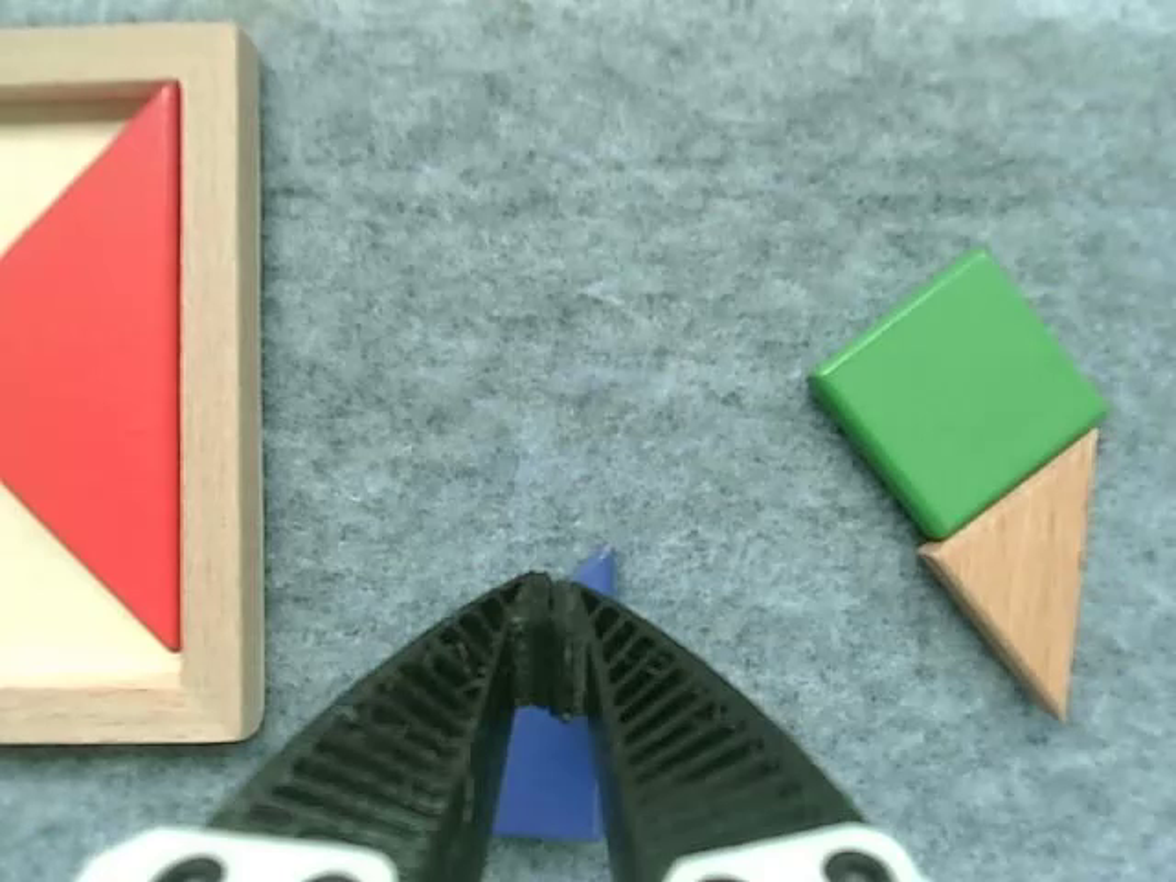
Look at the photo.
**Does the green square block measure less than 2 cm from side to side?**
nope

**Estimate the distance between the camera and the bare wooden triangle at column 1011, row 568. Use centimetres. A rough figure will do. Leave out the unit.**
13

